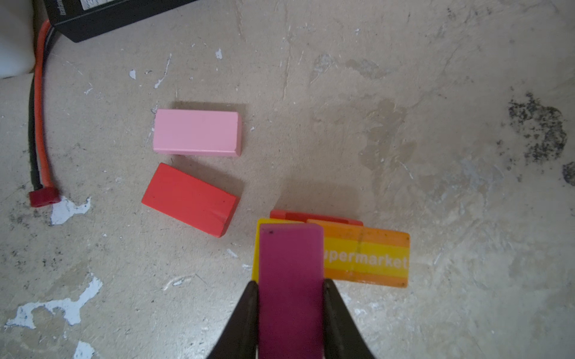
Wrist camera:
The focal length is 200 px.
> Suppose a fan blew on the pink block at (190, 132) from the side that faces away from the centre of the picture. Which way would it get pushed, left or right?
right
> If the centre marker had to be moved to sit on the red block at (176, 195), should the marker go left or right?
left
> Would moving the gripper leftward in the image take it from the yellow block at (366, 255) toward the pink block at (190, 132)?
yes
